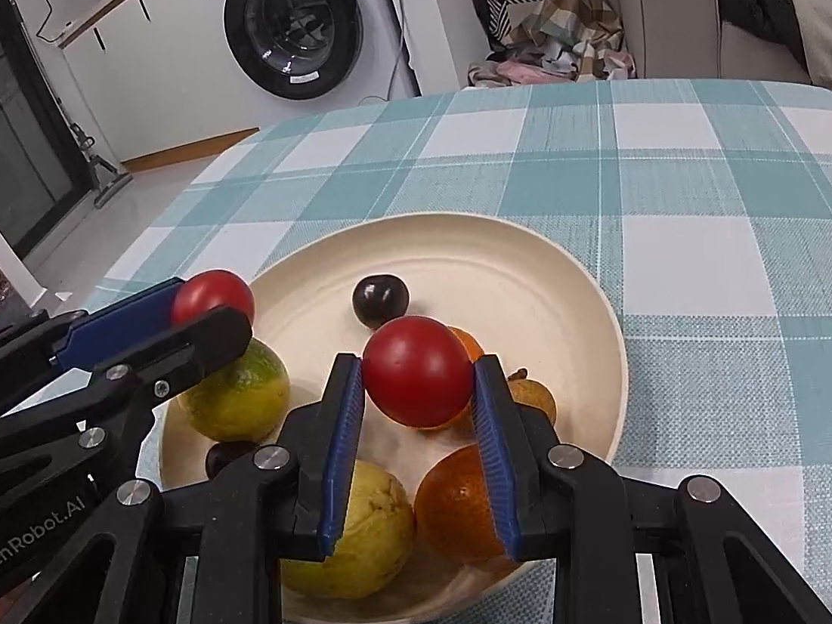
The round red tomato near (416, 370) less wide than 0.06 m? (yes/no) Yes
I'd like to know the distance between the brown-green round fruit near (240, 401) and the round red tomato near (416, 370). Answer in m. About 0.091 m
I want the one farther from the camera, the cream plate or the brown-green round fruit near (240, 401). The cream plate
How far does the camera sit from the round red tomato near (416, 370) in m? About 0.111 m
